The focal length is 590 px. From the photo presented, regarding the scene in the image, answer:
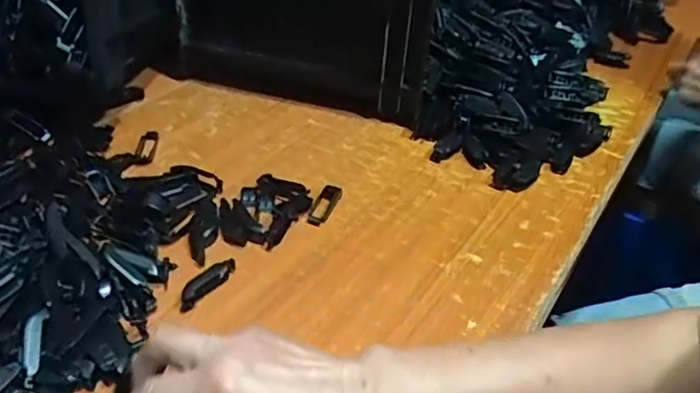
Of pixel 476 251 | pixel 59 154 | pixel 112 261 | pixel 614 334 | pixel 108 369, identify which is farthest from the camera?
pixel 59 154

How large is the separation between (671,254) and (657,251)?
0.071 ft

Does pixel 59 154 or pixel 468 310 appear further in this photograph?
pixel 59 154

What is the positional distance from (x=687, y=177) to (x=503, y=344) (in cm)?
79.4

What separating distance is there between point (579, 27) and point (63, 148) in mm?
707

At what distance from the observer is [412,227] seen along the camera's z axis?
21.63 inches

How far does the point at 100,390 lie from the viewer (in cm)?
39.8

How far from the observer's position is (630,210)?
1.027 m

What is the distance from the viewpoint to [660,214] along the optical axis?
102.6 centimetres

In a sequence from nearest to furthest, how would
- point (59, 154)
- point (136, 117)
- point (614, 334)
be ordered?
point (614, 334) → point (59, 154) → point (136, 117)

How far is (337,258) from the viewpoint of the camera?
1.670 feet

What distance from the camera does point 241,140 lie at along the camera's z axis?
2.121 feet

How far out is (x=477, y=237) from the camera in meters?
0.543

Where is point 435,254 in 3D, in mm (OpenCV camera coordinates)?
(75, 51, 522)

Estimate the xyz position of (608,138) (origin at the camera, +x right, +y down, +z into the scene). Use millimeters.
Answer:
(298, -67, 680)

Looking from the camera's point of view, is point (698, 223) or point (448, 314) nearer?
point (448, 314)

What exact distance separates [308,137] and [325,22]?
0.423ft

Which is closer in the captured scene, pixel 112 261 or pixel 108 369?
pixel 108 369

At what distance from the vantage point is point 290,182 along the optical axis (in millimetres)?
577

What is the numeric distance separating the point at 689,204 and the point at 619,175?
0.474m

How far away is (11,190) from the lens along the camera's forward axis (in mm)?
540

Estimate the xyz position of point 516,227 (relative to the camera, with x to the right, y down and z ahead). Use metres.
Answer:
(0.156, 0.029, 0.554)

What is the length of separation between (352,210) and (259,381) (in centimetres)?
26.6
